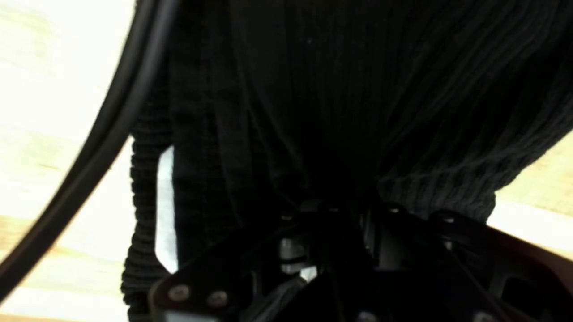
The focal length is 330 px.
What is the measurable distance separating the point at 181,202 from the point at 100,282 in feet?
0.297

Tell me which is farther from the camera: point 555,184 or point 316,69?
point 555,184

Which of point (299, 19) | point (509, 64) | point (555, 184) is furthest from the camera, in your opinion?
point (555, 184)

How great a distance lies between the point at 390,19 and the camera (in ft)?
0.480

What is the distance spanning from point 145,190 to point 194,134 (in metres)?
0.038

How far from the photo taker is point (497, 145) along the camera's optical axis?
6.40 inches

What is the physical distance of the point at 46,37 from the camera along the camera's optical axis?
0.429 feet

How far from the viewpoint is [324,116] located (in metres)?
0.154

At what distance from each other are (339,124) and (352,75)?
0.076 ft

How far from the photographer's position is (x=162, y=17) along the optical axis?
13.2 cm

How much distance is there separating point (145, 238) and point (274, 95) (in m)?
0.096

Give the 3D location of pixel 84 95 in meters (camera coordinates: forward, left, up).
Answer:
(0.143, 0.089, 0.029)

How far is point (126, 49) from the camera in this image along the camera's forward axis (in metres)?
0.134

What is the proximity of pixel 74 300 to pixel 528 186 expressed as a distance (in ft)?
0.944

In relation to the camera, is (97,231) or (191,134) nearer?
(191,134)

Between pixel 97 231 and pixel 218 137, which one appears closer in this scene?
pixel 218 137

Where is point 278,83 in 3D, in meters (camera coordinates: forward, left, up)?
(0.145, 0.004, 0.035)

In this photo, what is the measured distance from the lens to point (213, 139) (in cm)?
15.0

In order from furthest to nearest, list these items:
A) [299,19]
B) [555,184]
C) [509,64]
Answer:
[555,184] > [509,64] > [299,19]

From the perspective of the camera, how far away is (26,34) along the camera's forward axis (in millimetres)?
129

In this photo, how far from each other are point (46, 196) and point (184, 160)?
7.6 centimetres

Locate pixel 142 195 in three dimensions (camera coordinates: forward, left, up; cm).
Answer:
(15.8, 7.0, -1.6)

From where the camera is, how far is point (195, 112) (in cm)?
14.7
